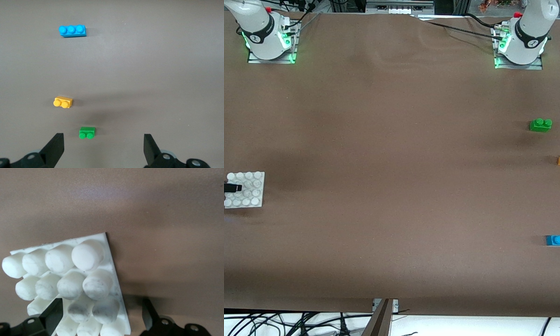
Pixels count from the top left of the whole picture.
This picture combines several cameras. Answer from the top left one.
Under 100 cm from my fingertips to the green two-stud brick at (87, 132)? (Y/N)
Y.
